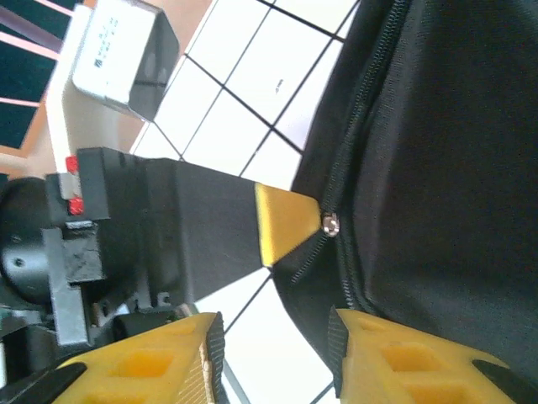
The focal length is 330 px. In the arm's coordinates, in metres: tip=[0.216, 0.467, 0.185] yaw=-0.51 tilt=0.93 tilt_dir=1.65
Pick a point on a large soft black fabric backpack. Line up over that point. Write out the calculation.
Large soft black fabric backpack: pixel (421, 157)
Where the gripper would land: (424, 306)
Gap right in the image: about 0.024 m
Gap up in the image: about 0.079 m
Image right, in the arm's axes = (cos(yaw), sin(yaw)) = (cos(-0.51), sin(-0.51)) = (0.873, -0.488)
Image up, in the arm's axes = (-sin(yaw), cos(yaw)) = (0.488, 0.873)
Move = gap right * image right + gap up * image up = 0.024 * (0.873, -0.488) + 0.079 * (0.488, 0.873) = (0.060, 0.057) m
Goal = tip + move = (0.216, 0.467) + (0.060, 0.057) = (0.276, 0.524) m
Distance to move = sqrt(0.060^2 + 0.057^2) = 0.083 m
Already lined up (within 0.02 m)? 0.083 >= 0.02, so no
